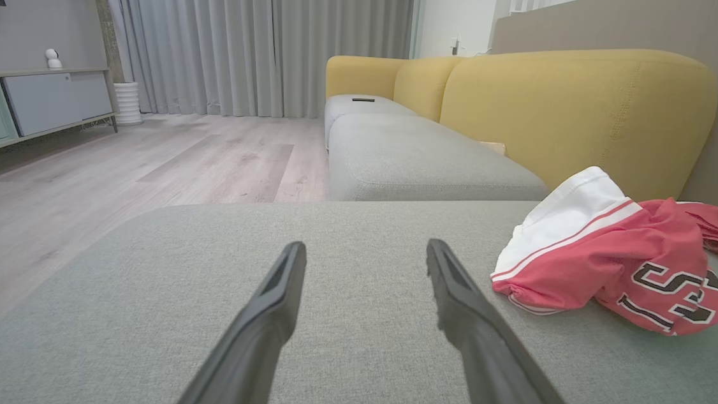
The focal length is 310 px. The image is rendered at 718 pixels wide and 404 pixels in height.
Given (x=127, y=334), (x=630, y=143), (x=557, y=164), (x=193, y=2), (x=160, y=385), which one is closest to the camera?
(x=160, y=385)

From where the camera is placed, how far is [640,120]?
0.691 meters

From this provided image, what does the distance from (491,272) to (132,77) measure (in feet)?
14.426

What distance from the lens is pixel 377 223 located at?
447 millimetres

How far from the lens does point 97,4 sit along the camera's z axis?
2.686 meters

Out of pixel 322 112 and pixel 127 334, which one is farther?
pixel 322 112

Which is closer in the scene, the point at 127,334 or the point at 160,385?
the point at 160,385

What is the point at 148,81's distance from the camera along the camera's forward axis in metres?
3.573

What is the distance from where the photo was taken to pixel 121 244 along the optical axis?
0.391m

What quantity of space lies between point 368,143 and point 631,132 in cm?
69.3

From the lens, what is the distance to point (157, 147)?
7.555 feet

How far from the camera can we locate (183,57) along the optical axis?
3526 millimetres

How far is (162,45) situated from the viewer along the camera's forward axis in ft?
11.358

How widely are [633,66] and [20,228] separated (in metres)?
2.007

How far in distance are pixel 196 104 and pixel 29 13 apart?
5.314 ft

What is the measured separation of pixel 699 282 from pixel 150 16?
447.2 centimetres

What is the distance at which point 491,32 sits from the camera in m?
1.868

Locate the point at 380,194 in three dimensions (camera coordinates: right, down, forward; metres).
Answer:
(0.052, -0.018, 0.757)

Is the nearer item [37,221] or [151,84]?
[37,221]

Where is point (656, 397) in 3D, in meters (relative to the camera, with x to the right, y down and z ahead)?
(0.234, 0.153, 0.217)

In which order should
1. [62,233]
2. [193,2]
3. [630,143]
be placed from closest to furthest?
[630,143], [62,233], [193,2]

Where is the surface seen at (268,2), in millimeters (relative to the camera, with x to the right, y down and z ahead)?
(-957, -2121, 3409)

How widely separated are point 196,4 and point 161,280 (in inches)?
158.24
